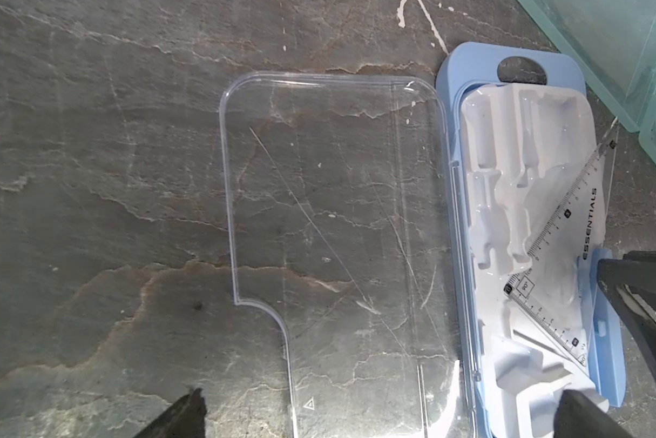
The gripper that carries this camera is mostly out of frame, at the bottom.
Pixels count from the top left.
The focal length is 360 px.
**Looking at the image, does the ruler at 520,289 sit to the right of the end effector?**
yep

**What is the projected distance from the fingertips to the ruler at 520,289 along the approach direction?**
Close to 3.5 inches.

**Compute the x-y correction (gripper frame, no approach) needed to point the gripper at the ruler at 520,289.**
The gripper should go 2.8 inches right and 1.2 inches down.

